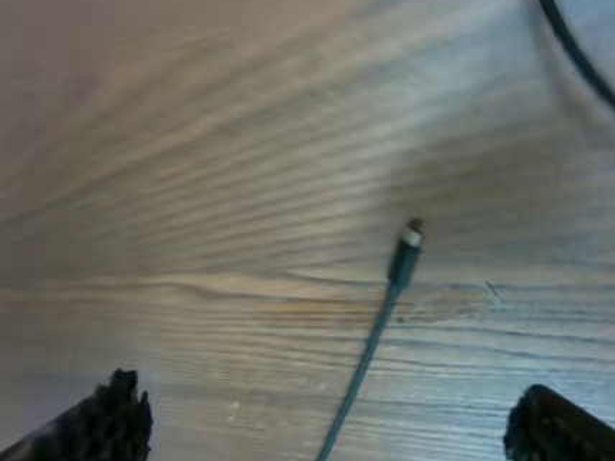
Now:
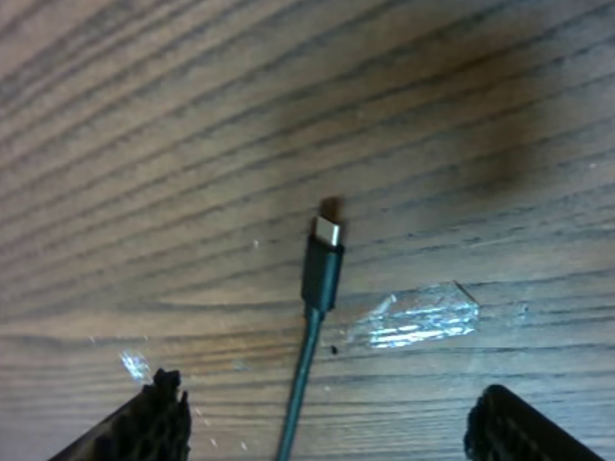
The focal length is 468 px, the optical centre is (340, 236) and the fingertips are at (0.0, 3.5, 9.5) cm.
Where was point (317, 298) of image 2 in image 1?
[397, 280]
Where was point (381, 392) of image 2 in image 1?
[427, 355]
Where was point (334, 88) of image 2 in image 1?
[429, 153]
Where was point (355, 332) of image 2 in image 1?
[416, 309]
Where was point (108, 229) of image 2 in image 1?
[266, 220]
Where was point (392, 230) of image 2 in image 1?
[451, 244]
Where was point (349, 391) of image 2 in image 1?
[405, 351]
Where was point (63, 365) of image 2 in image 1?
[207, 310]
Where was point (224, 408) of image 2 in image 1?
[316, 355]
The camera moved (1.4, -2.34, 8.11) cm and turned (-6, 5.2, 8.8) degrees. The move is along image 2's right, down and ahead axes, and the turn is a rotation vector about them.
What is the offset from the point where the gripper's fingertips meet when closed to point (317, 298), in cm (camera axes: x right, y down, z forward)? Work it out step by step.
Same point in image 1: (397, 280)
Lens distortion: small
Corrected for the turn = (397, 280) rotated by (6, -5.2, -8.8) degrees = (356, 225)
Parallax in y = 225 − 298 = -73 px
Pixels from centre = 225 − 236 = -11 px
Depth = (focal length × move down − pixels from centre × move ahead) / parallax = (468 × (-2.34) − (-11) × 8.11) / (-73) = (-1095.12 − (-89.21)) / (-73) = -1005.91 / (-73) = 13.8 cm
Right of the camera = (x − centre x) × depth / focal length = (317 − 340) × 13.8 / 468 = -0.7 cm
Down from the camera = (y − centre y) × depth / focal length = (298 − 236) × 13.8 / 468 = 1.8 cm
From the fingertips = (right, down, depth) − fingertips = (-0.7, 1.8, 13.8) − (0.0, 3.5, 9.5) = (-0.7, -1.7, 4.3) cm
Would closing now pinch that exact spot? no
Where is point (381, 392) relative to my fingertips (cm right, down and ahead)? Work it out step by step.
Same point in image 1: (427, 355)
Lens distortion: small
Corrected for the turn = (427, 355) rotated by (6, -5.2, -8.8) degrees = (395, 292)
Parallax in y = 292 − 392 = -100 px
Pixels from centre = 292 − 236 = 56 px
Depth = (focal length × move down − pixels from centre × move ahead) / parallax = (468 × (-2.34) − 56 × 8.11) / (-100) = (-1095.12 − 454.16) / (-100) = -1549.28 / (-100) = 15.5 cm
Right of the camera = (x − centre x) × depth / focal length = (381 − 340) × 15.5 / 468 = 1.4 cm
Down from the camera = (y − centre y) × depth / focal length = (392 − 236) × 15.5 / 468 = 5.2 cm
From the fingertips = (right, down, depth) − fingertips = (1.4, 5.2, 15.5) − (0.0, 3.5, 9.5) = (1.4, 1.7, 6.0) cm
Would closing now pinch that exact spot? no
